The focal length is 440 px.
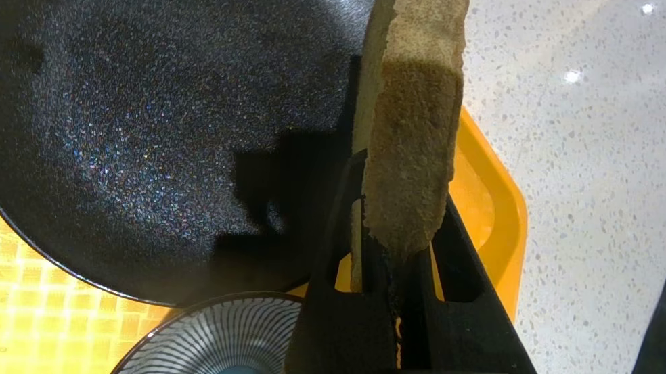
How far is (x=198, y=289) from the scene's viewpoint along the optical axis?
0.20 m

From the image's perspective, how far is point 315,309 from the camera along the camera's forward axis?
8.1 centimetres

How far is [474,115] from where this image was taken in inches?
10.38

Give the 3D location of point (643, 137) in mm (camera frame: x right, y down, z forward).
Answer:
(223, -36, 303)

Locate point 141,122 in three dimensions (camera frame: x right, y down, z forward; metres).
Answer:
(-0.086, -0.029, 0.198)

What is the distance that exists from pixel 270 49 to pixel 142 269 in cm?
11.9

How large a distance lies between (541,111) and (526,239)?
8.6 centimetres

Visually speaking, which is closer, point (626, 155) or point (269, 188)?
point (269, 188)

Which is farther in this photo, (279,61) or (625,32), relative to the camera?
(625,32)

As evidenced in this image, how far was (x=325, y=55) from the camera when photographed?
0.22 m

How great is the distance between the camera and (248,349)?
197 mm

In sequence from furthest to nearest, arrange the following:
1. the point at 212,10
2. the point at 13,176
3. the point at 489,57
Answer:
the point at 489,57
the point at 212,10
the point at 13,176

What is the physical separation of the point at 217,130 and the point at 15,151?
0.08 metres

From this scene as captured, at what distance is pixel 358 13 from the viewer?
22.5cm

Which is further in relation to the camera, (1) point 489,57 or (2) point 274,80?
(1) point 489,57

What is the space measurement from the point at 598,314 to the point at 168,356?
270 millimetres

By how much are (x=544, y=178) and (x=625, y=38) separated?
0.13 m

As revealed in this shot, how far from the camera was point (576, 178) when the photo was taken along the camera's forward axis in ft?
0.93

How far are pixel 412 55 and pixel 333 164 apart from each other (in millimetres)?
152

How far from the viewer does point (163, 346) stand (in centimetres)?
15.9

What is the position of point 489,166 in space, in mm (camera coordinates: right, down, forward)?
(92, -12, 254)

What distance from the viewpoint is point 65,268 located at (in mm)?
181

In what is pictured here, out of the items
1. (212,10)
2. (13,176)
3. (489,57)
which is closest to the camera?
(13,176)
